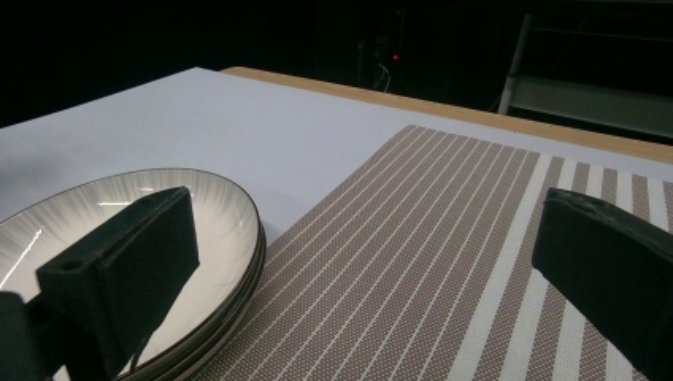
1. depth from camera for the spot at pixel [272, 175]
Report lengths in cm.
about 35.3cm
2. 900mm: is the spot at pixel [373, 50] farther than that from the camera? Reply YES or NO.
YES
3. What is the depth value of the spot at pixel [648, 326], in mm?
about 62mm
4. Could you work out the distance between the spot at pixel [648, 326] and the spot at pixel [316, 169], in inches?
about 12.2in
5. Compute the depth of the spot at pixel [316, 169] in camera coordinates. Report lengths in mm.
about 359mm
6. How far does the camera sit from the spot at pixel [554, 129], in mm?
about 446mm
